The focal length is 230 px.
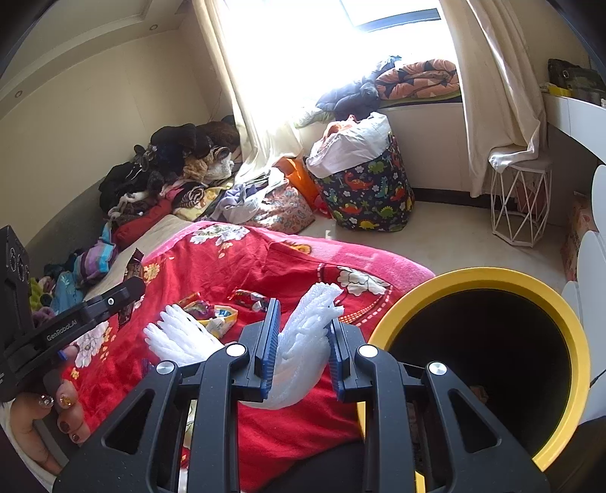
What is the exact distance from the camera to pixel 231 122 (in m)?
1.87

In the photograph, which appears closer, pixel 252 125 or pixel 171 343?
pixel 171 343

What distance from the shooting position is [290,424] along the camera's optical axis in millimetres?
190

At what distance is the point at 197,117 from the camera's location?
7.257 feet

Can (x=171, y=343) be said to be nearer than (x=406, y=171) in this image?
Yes

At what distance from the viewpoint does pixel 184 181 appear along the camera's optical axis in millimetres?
1595

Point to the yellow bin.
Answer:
(488, 364)

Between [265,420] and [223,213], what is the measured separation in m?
1.48

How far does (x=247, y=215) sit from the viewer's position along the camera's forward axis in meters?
1.42

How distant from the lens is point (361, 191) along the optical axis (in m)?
1.14

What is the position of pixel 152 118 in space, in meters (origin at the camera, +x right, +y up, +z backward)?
(-1.626, 1.417, -1.857)

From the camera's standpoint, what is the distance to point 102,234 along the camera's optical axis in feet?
3.96

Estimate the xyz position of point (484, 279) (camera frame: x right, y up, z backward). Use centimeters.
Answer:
(23.0, -3.8, -22.3)

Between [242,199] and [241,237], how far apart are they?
0.92 m

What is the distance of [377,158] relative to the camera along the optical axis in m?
1.03

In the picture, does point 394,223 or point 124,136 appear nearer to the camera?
point 394,223

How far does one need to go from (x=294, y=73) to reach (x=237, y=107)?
620 millimetres

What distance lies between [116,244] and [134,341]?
1.27m
